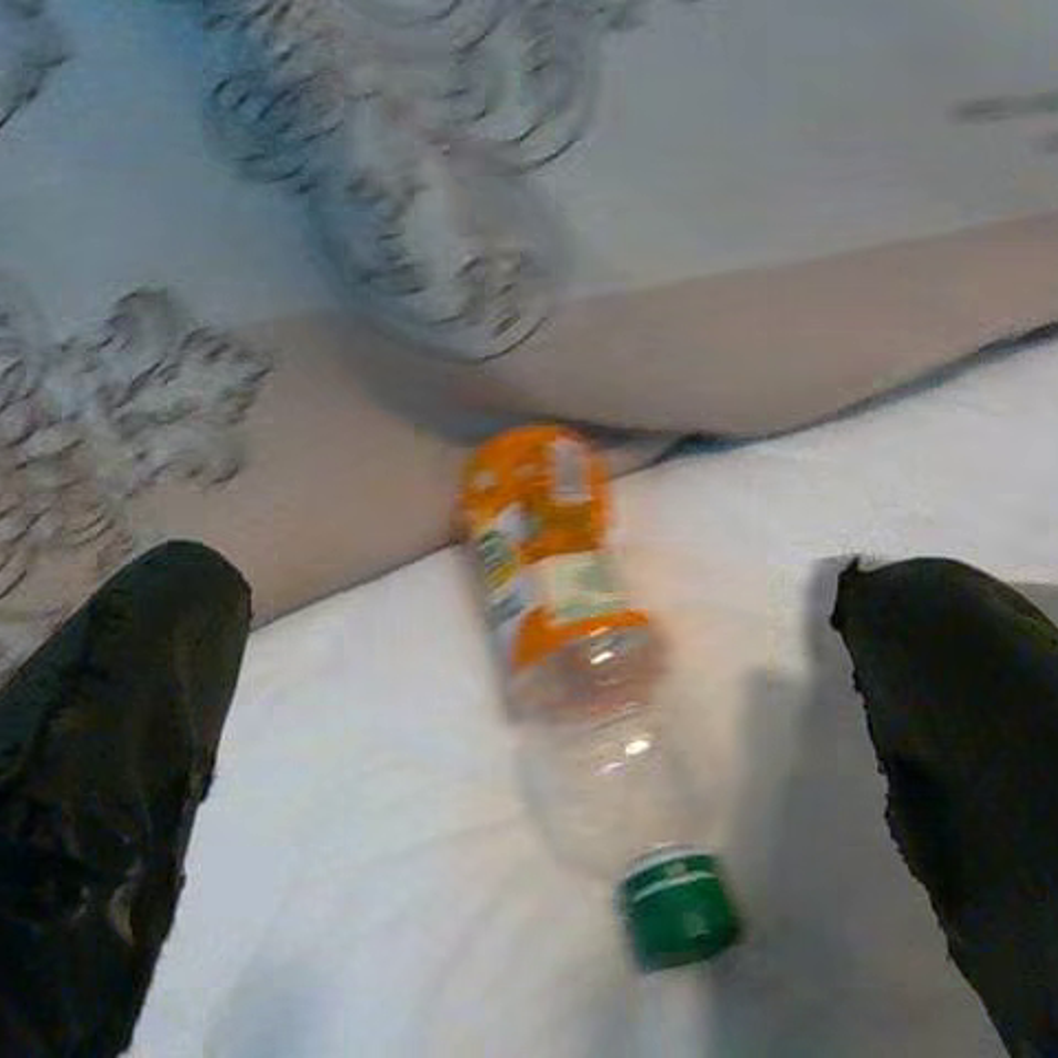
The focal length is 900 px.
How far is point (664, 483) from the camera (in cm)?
38.7
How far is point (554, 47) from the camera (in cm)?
29.9
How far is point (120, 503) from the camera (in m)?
0.288
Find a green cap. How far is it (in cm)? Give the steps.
Location: (677, 909)
Edges: (625, 926), (729, 889)
Size in pixels = √((729 - 625)² + (926 - 889)²) = 110 px
Physical size ≈ 3.0 cm
Depth = focal length × physical size / size in pixels = 900 × 3.0 / 110 = 24.5 cm
